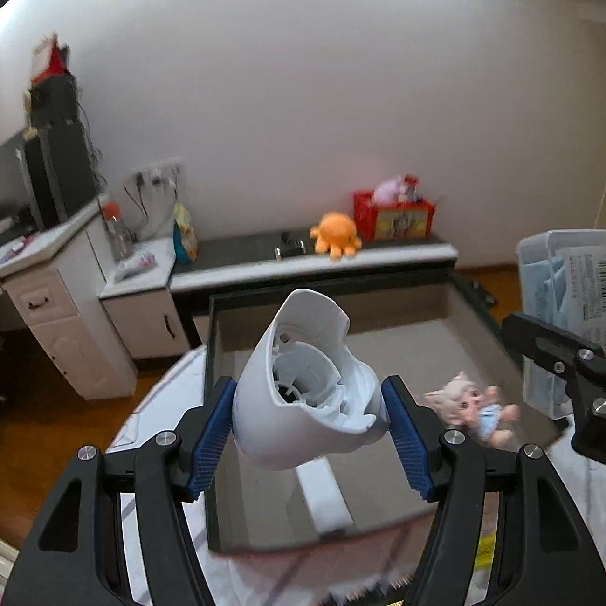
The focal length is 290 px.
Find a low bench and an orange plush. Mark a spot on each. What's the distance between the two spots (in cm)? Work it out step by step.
Low bench: at (314, 261), depth ≈ 103.6 cm
Orange plush: at (337, 233), depth ≈ 103.2 cm
Offset in the image plane ≈ 13.6 cm
Depth offset = 103.6 - 103.2 = 0.4 cm
Distance = √(offset in the image plane² + depth offset²) = √(13.6² + 0.4²) = 13.6 cm
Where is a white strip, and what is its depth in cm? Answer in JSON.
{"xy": [326, 494], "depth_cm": 15.1}
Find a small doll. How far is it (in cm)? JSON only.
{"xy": [472, 406], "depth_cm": 19.5}
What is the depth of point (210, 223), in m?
1.19
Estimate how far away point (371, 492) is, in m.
0.18
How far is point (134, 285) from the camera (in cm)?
89.6
